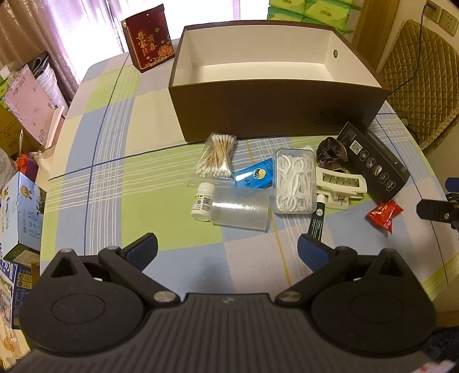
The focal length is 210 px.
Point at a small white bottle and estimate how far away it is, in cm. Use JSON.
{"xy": [203, 202], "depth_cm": 27.4}
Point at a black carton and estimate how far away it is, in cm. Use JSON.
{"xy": [376, 166], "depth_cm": 25.1}
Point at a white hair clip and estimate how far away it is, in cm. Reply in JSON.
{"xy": [340, 185], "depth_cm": 27.3}
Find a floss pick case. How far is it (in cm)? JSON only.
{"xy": [294, 181], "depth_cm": 27.0}
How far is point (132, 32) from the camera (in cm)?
36.1
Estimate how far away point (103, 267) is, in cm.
8.0
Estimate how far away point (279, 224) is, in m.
0.281
